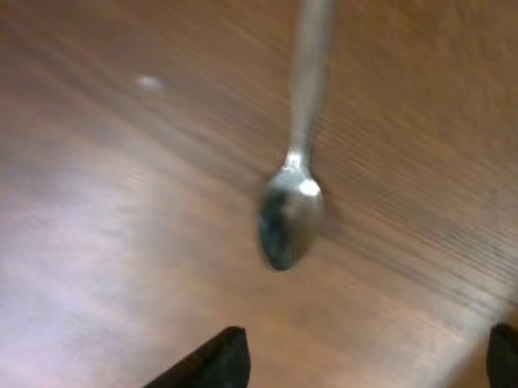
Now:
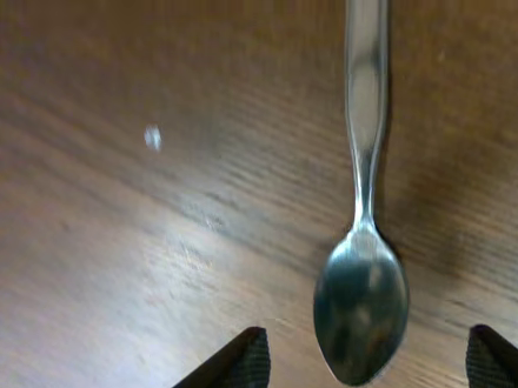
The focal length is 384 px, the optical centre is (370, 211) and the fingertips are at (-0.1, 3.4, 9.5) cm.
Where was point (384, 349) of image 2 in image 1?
[300, 249]
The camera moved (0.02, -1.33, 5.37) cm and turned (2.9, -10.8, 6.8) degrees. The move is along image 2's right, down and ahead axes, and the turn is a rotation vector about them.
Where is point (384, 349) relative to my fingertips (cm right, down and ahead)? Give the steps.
Match in image 1: (300, 249)
Lens distortion: small
Corrected for the turn = (300, 249) rotated by (-2.9, 10.8, -6.8) degrees = (379, 272)
Parallax in y = 272 - 349 = -77 px
Pixels from centre = 272 - 211 = 61 px
Depth = (focal length * move down - pixels from centre * move ahead) / parallax = (384 * (-1.33) - 61 * 5.37) / (-77) = (-510.72 - 327.57) / (-77) = -838.29 / (-77) = 10.9 cm
Right of the camera = (x - centre x) * depth / focal length = (384 - 370) * 10.9 / 384 = 0.4 cm
Down from the camera = (y - centre y) * depth / focal length = (349 - 211) * 10.9 / 384 = 3.9 cm
From the fingertips = (right, down, depth) - fingertips = (0.4, 3.9, 10.9) - (-0.1, 3.4, 9.5) = (0.5, 0.5, 1.4) cm
Between the fingers? maybe
